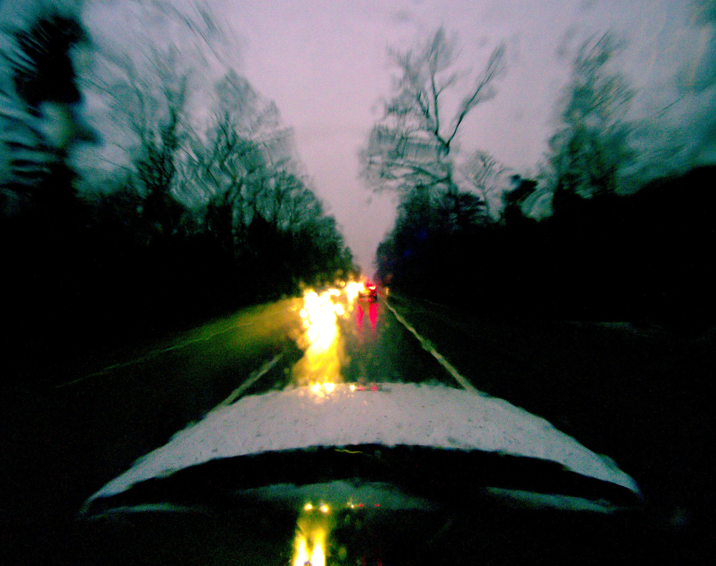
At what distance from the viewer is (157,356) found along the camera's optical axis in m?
6.53

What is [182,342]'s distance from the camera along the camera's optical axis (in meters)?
7.68

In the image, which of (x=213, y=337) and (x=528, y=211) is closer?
(x=213, y=337)

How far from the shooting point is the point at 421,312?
13.7 m

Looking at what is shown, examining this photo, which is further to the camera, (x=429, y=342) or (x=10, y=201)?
(x=10, y=201)

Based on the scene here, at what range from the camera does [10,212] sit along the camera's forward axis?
15.6m

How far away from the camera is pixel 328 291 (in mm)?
23372

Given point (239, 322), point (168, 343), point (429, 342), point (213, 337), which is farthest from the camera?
point (239, 322)

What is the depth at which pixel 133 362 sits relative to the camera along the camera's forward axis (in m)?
5.88

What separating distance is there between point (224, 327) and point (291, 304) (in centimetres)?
1008

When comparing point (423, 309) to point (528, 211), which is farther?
point (528, 211)

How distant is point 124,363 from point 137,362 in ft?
0.87

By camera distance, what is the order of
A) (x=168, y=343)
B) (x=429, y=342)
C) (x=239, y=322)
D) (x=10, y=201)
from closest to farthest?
(x=429, y=342) < (x=168, y=343) < (x=239, y=322) < (x=10, y=201)

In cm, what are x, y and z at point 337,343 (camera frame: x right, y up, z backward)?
(-65, -154, -679)

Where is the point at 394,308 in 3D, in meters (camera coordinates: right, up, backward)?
(1.75, -1.49, -15.00)

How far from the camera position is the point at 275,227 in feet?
130

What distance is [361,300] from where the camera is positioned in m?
21.6

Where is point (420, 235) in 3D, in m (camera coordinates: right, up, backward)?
(6.54, 5.15, -30.51)

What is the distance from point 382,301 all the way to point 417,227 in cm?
1159

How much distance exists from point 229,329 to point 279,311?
5.99 m

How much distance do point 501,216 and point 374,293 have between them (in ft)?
34.4

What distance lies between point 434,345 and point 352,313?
15477 millimetres

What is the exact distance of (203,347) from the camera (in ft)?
22.8
